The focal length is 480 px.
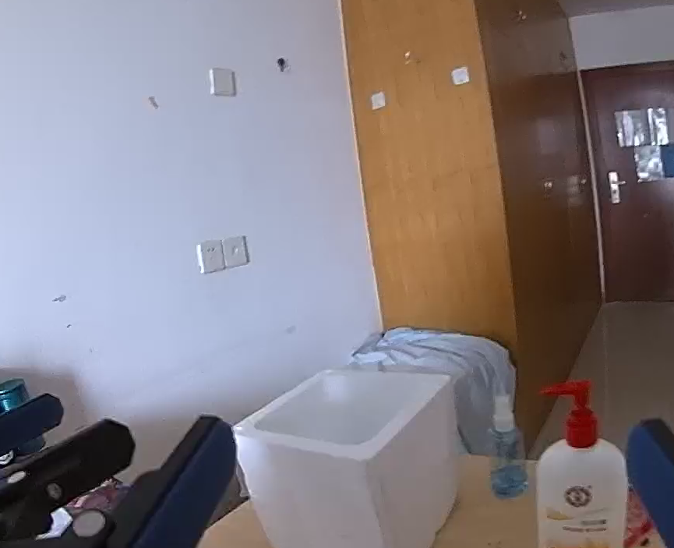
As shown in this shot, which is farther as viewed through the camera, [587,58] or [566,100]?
[587,58]

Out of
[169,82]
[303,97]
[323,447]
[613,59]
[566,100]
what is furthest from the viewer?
[613,59]

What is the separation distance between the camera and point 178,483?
8.5cm

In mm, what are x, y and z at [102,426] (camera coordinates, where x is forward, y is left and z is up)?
(147, 84, -51)

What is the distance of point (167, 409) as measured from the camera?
1200mm

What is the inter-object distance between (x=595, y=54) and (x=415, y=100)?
266.7 centimetres

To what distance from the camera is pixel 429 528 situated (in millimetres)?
433

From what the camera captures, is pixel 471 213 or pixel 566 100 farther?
pixel 566 100

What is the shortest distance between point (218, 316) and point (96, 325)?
395 millimetres

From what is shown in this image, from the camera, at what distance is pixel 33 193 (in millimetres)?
941

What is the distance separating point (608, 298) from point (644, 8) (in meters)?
2.587

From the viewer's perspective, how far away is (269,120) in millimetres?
1541

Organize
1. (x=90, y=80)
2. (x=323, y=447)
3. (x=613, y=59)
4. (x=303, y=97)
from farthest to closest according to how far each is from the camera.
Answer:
(x=613, y=59) > (x=303, y=97) > (x=90, y=80) > (x=323, y=447)

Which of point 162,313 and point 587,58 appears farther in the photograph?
point 587,58

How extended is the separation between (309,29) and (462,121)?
2.309ft

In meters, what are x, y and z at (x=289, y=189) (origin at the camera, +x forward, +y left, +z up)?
(1.616, 0.167, 0.285)

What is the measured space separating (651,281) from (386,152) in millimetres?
2890

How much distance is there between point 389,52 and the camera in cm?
175.3

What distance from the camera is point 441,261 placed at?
5.924 feet

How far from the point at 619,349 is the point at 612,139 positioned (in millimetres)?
1855

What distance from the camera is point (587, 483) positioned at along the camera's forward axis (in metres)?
0.313

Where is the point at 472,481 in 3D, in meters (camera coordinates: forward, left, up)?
(0.541, -0.162, -0.261)

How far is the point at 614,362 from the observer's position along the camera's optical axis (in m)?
2.415
